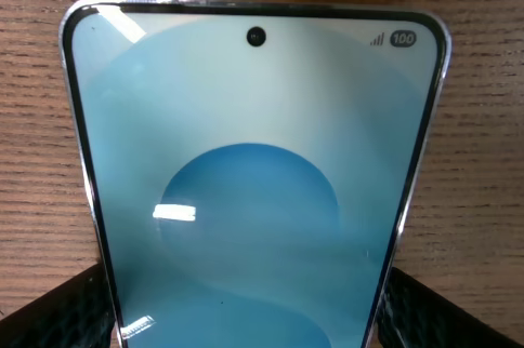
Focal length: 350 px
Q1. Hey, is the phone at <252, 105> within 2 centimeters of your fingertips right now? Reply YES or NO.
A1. NO

